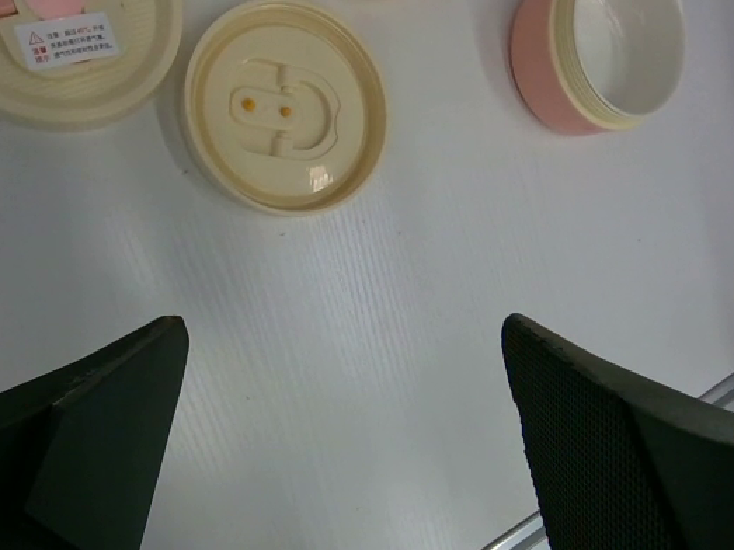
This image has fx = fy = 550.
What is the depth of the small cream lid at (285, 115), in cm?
29.4
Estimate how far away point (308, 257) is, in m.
0.32
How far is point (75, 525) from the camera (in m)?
0.09
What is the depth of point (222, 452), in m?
0.30
